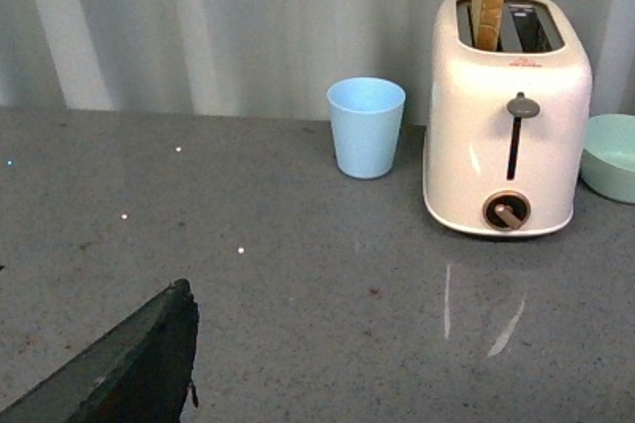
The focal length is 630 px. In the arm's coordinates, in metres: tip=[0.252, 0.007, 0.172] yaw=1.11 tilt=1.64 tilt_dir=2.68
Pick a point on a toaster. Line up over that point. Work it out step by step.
Toaster: pixel (510, 106)
Going straight down, the gripper lands: below the picture
Error right in the picture ≈ 0.080 m
Error up in the picture ≈ 0.361 m
Picture right, in the arm's axes = (cos(yaw), sin(yaw)) = (cos(1.11), sin(1.11)) = (0.445, 0.896)
Picture up, in the arm's axes = (-sin(yaw), cos(yaw)) = (-0.896, 0.445)
Move = error right × picture right + error up × picture up = 0.080 × (0.445, 0.896) + 0.361 × (-0.896, 0.445) = (-0.288, 0.232) m
Target = tip + move = (0.252, 0.007) + (-0.288, 0.232) = (-0.036, 0.239) m
Length of the move = √((-0.288)² + 0.232²) = 0.370 m
Already lined up (within 0.02 m)? 0.370 ≥ 0.02, so no
